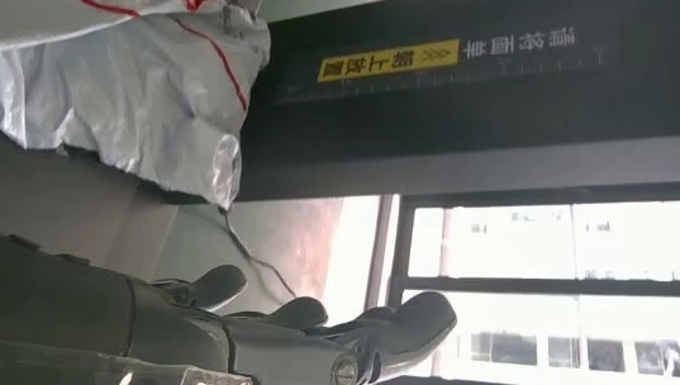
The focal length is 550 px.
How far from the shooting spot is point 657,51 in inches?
10.66

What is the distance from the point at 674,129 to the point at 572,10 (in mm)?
96

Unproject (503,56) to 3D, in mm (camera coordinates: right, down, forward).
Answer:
(90, -75, 305)

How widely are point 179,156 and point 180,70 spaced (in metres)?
0.044

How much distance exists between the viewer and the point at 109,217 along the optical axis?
1.091 ft

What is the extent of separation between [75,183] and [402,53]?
21.0 centimetres

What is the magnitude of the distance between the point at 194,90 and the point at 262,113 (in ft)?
0.257

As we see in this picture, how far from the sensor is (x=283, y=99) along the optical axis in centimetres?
35.2

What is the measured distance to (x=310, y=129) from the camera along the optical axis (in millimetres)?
327

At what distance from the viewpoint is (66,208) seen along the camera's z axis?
303 mm

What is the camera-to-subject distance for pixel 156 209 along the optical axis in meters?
0.374

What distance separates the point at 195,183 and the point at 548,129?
0.180 m

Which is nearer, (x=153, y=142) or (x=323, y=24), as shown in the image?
(x=153, y=142)

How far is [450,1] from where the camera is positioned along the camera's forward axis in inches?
13.71

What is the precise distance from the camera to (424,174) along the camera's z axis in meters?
0.299

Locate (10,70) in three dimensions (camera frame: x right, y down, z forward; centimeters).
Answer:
(-14.1, -5.2, 22.2)

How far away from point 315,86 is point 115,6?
0.149 metres

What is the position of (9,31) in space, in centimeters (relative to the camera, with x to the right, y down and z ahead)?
(-12.4, -6.0, 19.4)

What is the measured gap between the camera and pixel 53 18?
0.671 ft
